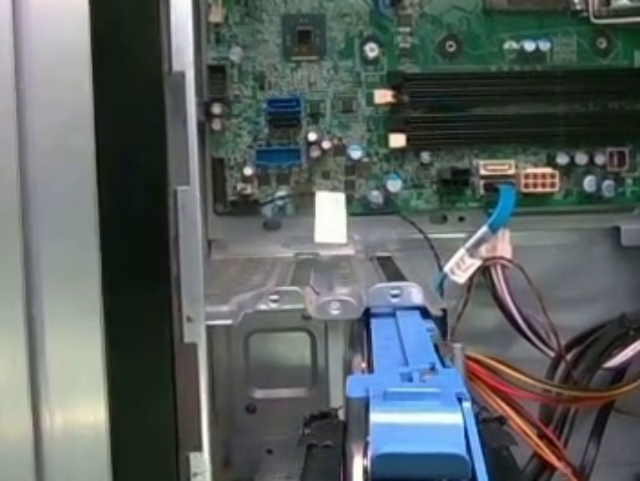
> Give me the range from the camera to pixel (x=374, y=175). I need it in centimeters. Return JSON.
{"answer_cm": 34.8}
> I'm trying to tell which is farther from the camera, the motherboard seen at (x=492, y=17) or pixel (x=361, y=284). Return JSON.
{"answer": "motherboard seen at (x=492, y=17)"}
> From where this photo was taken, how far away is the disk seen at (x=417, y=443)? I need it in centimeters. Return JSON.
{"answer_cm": 12.2}
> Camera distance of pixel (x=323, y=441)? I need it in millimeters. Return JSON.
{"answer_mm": 144}
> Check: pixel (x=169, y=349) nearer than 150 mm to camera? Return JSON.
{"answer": false}
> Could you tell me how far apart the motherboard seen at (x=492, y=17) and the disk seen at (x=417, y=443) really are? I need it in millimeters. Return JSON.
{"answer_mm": 268}
